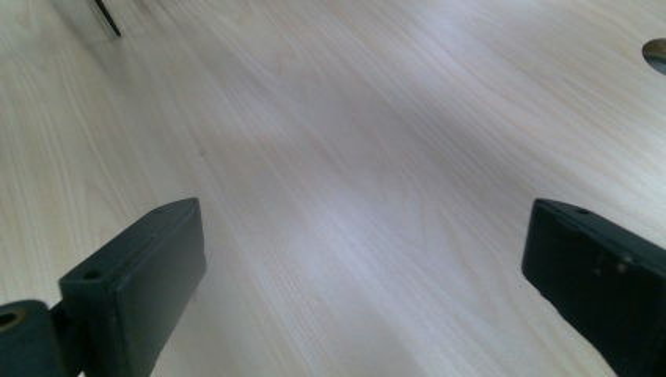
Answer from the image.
(1) Given the surface at (613, 118) and the surface at (457, 355), return the one farther from the camera.
1) the surface at (457, 355)
2) the surface at (613, 118)
Solution: 2
(2) Find out if the surface at (195, 16) is farther than 50 centimetres from the camera
1) Yes
2) No
Solution: 2
(3) which of the surface at (475, 113) and the surface at (501, 27) does the camera see from farther away
1) the surface at (501, 27)
2) the surface at (475, 113)
Solution: 1
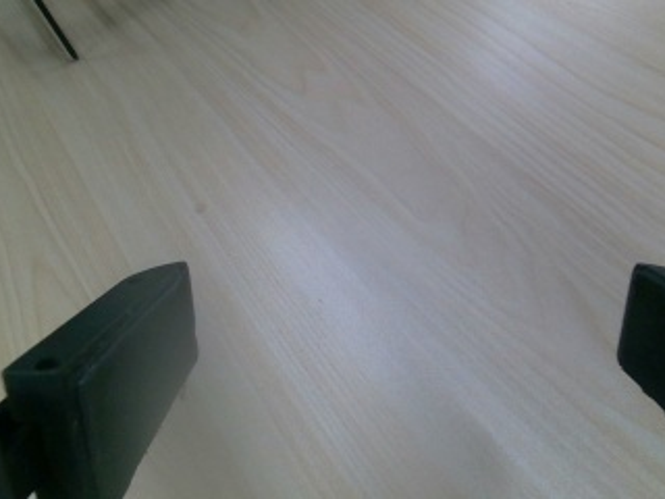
(4) Given the surface at (383, 42) and the surface at (412, 479), return the one farther from the camera.
1) the surface at (383, 42)
2) the surface at (412, 479)
Solution: 1
(5) Find out if the surface at (48, 285) is farther than 10 centimetres from the camera
1) No
2) Yes
Solution: 2
(6) which of the surface at (639, 219) and the surface at (40, 36) does the camera see from farther away
1) the surface at (40, 36)
2) the surface at (639, 219)
Solution: 1
